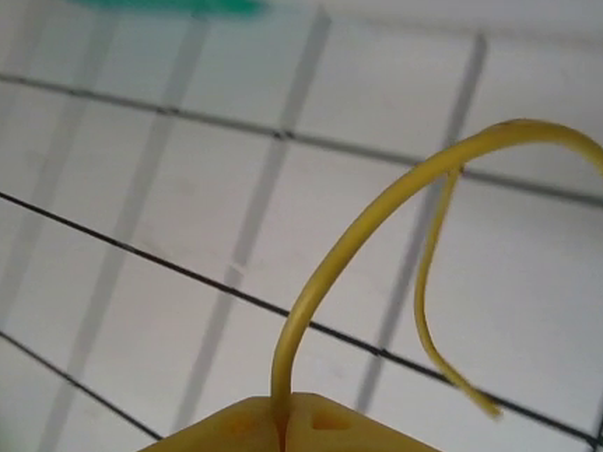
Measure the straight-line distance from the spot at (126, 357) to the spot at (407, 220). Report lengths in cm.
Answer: My estimate is 20.3 cm.
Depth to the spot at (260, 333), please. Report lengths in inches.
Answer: 12.5 in from the camera.
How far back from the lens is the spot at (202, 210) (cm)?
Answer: It's roughly 35.5 cm from the lens.
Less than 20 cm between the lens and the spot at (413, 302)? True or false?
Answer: False
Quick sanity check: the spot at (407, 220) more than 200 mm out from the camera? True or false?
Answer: True
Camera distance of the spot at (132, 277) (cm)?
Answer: Depth: 36.9 cm.
